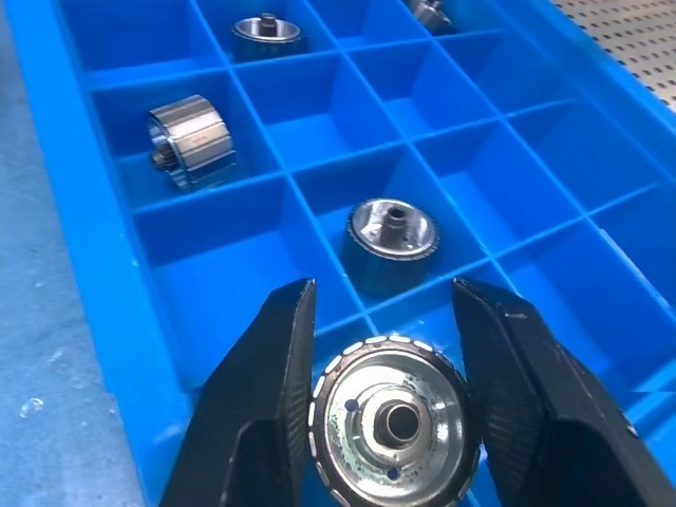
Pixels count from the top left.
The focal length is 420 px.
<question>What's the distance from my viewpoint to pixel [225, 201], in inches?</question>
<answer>It's about 5.8 inches away.</answer>
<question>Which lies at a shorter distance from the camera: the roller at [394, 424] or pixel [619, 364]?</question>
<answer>Closer: the roller at [394, 424]</answer>
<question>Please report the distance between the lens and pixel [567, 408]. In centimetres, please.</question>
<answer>It's 6.1 centimetres away.</answer>
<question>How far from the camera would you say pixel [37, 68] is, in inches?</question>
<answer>5.0 inches, roughly.</answer>
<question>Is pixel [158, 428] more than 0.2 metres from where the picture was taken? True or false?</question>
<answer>false</answer>
